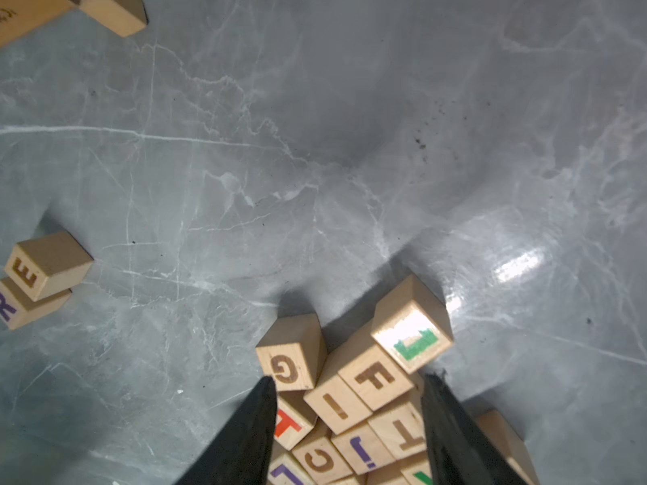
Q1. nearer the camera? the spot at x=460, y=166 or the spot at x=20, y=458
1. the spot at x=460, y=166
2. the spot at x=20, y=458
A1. 1.

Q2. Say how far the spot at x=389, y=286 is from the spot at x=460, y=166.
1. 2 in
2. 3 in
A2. 2.

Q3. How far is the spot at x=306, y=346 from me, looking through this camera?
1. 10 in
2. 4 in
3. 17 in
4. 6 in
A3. 4.

